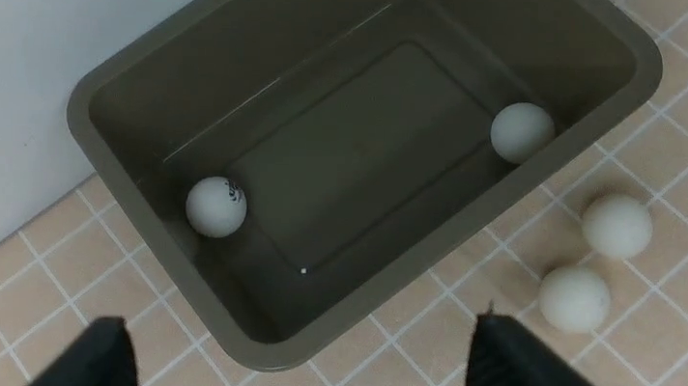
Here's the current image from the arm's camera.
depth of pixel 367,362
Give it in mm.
Approximately 543 mm.
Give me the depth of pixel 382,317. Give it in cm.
Pixel 382,317 sits about 55.4 cm away.
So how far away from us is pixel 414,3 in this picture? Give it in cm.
Approximately 64.7 cm.
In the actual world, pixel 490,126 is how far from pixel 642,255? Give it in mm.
Close to 126 mm.
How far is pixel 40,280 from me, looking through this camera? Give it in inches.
Looks like 22.7 in.
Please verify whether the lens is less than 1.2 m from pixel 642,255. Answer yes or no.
yes
